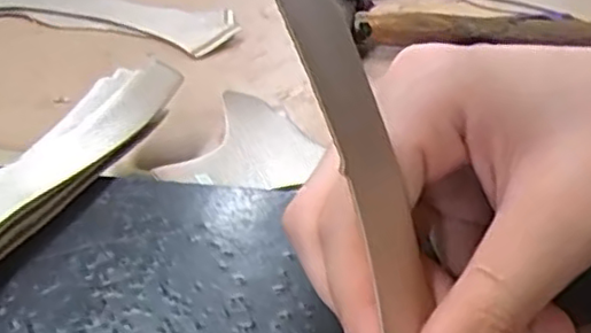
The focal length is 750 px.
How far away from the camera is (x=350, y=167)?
162mm

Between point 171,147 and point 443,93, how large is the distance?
16.1 centimetres

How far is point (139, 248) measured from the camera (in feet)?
0.716

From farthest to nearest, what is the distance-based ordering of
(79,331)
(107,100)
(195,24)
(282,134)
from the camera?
1. (195,24)
2. (282,134)
3. (107,100)
4. (79,331)

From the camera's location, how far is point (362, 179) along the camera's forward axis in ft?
0.537

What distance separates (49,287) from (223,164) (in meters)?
0.103

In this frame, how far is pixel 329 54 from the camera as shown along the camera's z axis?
16.4 centimetres

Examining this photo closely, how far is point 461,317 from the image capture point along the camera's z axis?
169mm

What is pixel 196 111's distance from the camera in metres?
0.348

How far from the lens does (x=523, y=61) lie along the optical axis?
0.605 feet

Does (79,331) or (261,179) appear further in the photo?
(261,179)

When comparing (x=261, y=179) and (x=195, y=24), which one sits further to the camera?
(x=195, y=24)

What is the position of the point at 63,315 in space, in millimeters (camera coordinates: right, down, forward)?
(-62, 40, 196)

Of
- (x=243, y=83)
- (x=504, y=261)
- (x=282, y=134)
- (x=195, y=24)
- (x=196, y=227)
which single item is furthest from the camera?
(x=195, y=24)

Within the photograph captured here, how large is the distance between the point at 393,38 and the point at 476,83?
0.698 ft

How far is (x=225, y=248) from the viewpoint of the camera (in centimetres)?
22.1

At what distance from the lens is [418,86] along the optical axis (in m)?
0.179

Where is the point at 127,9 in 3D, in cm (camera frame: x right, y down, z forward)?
(-9.9, -9.2, 43.5)

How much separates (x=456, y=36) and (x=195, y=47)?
13.7cm

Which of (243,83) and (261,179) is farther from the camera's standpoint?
(243,83)

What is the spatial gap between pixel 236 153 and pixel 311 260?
0.391ft

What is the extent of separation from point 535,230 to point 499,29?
0.792ft

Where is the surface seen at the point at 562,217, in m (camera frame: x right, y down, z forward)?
(0.059, 0.011, 0.168)
